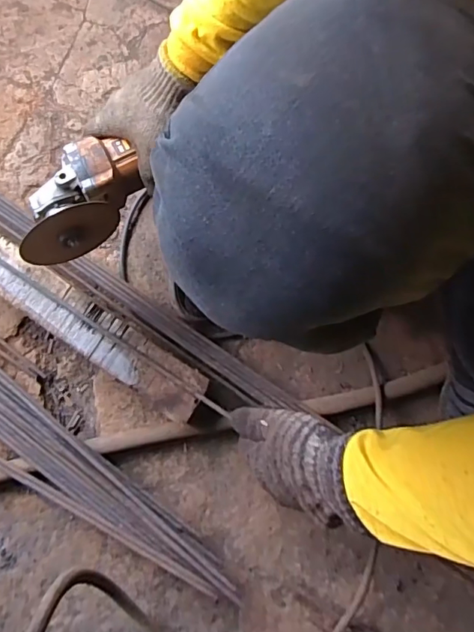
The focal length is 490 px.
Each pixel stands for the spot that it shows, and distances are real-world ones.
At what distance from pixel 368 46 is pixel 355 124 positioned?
0.155 feet

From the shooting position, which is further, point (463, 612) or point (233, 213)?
point (463, 612)

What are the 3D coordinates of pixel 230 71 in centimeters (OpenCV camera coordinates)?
(-0.3, -12.0, 21.6)

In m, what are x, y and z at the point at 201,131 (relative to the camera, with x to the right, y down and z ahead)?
(-0.016, -0.084, 0.202)

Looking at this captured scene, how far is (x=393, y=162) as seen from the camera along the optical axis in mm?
193

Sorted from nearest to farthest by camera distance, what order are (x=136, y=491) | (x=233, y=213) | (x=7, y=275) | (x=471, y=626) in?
(x=233, y=213)
(x=7, y=275)
(x=136, y=491)
(x=471, y=626)

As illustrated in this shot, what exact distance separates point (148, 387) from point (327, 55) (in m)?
0.437

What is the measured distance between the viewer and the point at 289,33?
0.214m

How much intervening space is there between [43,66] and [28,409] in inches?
17.43

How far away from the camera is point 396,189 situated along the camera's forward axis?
0.193 metres

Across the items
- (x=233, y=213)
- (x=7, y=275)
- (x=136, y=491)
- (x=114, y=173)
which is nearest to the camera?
(x=233, y=213)

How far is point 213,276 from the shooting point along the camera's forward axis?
22.2cm

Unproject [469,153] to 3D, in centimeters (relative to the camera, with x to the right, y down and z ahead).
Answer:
(9.9, -7.6, 22.2)

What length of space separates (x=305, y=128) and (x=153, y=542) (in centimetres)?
52.0

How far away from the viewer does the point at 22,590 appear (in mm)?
605

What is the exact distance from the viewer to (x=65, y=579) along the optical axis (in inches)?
18.97

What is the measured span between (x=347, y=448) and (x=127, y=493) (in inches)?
10.04

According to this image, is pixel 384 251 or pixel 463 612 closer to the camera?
pixel 384 251

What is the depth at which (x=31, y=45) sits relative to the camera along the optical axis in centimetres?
57.2

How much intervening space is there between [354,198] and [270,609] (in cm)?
58.1

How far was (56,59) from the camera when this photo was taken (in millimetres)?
581

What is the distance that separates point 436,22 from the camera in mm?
225

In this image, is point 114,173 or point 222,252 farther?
point 114,173
